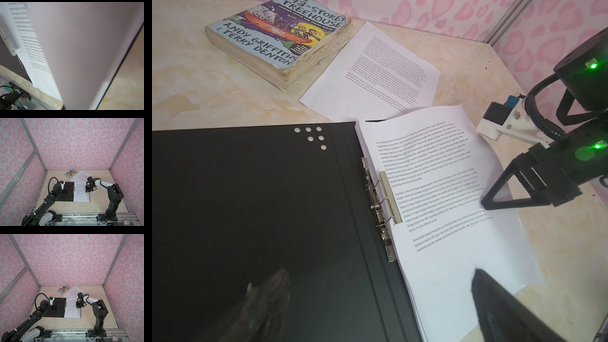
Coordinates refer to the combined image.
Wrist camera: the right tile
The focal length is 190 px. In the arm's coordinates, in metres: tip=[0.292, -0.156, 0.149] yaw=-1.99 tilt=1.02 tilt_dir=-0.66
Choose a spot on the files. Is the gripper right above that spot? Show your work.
Files: pixel (453, 251)
Going straight down, the gripper lands at: (331, 284)
Gap right in the picture ≈ 0.171 m
Gap up in the picture ≈ 0.038 m
Picture right, in the arm's axes = (cos(yaw), sin(yaw)) = (cos(-1.99), sin(-1.99)) = (-0.407, -0.913)
Picture up, in the arm's axes = (-sin(yaw), cos(yaw)) = (0.913, -0.407)
Move = gap right · picture right + gap up · picture up = 0.171 · (-0.407, -0.913) + 0.038 · (0.913, -0.407) = (-0.035, -0.172) m
Target = tip + move = (0.292, -0.156) + (-0.035, -0.172) = (0.257, -0.328) m
Distance to move = √((-0.035)² + (-0.172)²) = 0.176 m
Lined up (within 0.02 m)? 0.176 ≥ 0.02, so no
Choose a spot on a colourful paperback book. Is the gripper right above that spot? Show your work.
Colourful paperback book: pixel (281, 38)
Going straight down, the gripper lands at: (331, 284)
Gap right in the picture ≈ -0.116 m
Gap up in the picture ≈ 0.313 m
Picture right, in the arm's axes = (cos(yaw), sin(yaw)) = (cos(-1.99), sin(-1.99)) = (-0.407, -0.913)
Picture up, in the arm's axes = (-sin(yaw), cos(yaw)) = (0.913, -0.407)
Move = gap right · picture right + gap up · picture up = -0.116 · (-0.407, -0.913) + 0.313 · (0.913, -0.407) = (0.333, -0.021) m
Target = tip + move = (0.292, -0.156) + (0.333, -0.021) = (0.625, -0.177) m
Distance to move = √(0.333² + (-0.021)²) = 0.334 m
Lined up (within 0.02 m)? 0.334 ≥ 0.02, so no
